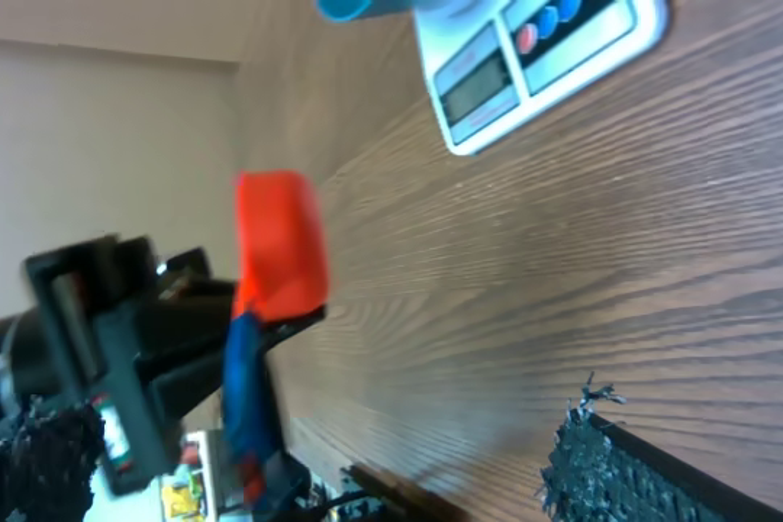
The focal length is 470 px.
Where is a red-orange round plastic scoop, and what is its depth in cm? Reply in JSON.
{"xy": [283, 254], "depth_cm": 17.2}
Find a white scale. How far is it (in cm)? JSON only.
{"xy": [512, 52], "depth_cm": 27.3}
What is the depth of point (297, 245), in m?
0.174
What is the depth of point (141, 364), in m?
0.175
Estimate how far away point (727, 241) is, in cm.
19.8
